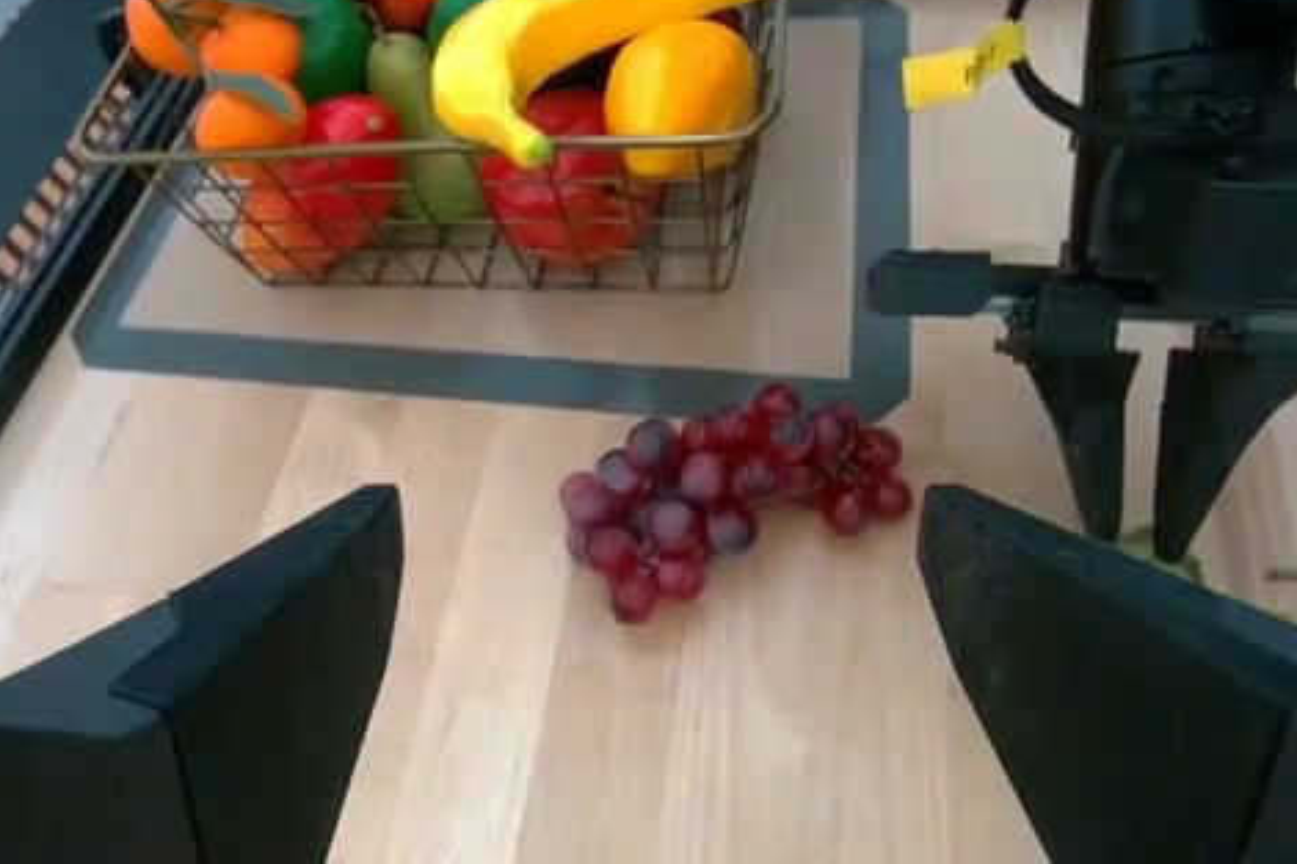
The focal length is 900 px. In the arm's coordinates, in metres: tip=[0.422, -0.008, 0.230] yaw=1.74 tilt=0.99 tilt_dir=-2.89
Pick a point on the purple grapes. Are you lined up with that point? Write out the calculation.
Purple grapes: at (713, 487)
Spot straight below the gripper: (703, 848)
Error right in the image ≈ 0.013 m
Error up in the image ≈ 0.108 m
Image right, in the arm's axes = (cos(yaw), sin(yaw)) = (cos(1.74), sin(1.74)) = (-0.168, 0.986)
Image up, in the arm's axes = (-sin(yaw), cos(yaw)) = (-0.986, -0.168)
Move = error right × image right + error up × image up = 0.013 × (-0.168, 0.986) + 0.108 × (-0.986, -0.168) = (-0.109, -0.005) m
New position = tip + move = (0.422, -0.008) + (-0.109, -0.005) = (0.313, -0.013) m
Distance to move = √((-0.109)² + (-0.005)²) = 0.109 m
Lined up (within 0.02 m)? 0.109 ≥ 0.02, so no
